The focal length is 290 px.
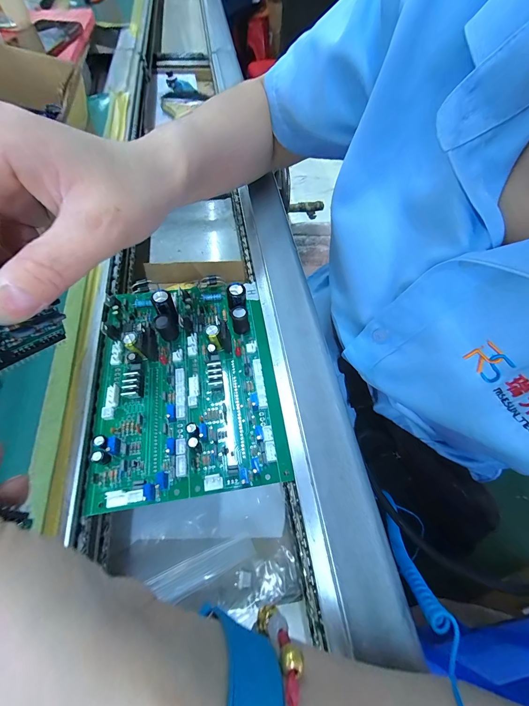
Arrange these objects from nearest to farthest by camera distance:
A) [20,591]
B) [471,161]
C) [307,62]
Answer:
1. [20,591]
2. [471,161]
3. [307,62]

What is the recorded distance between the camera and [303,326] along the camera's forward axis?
9.55 inches

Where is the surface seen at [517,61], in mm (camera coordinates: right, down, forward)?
(114, -131, 130)

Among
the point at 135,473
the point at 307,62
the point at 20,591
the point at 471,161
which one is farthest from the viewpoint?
the point at 307,62

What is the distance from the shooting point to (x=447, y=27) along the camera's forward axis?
16.0 centimetres

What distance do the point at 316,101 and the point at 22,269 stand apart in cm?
24.3

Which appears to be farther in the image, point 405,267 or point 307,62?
point 307,62

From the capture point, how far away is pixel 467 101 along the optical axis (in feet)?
0.47

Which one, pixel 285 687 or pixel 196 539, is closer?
pixel 285 687

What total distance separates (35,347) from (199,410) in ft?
0.35

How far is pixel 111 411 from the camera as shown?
0.21m

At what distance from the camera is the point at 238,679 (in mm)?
82

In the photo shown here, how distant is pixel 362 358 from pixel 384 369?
0.070 ft

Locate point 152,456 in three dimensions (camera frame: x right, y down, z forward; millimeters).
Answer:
(-77, 71, 197)

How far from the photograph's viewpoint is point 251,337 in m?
0.25

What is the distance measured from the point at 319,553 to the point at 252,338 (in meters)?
0.16

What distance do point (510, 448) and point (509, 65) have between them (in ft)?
0.62

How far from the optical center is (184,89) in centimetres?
68.5

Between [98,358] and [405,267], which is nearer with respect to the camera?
[405,267]

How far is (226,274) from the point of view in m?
0.41

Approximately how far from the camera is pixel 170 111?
641 millimetres

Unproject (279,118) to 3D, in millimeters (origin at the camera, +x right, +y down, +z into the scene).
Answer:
(13, -213, 262)

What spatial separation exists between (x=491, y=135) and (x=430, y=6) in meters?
0.08
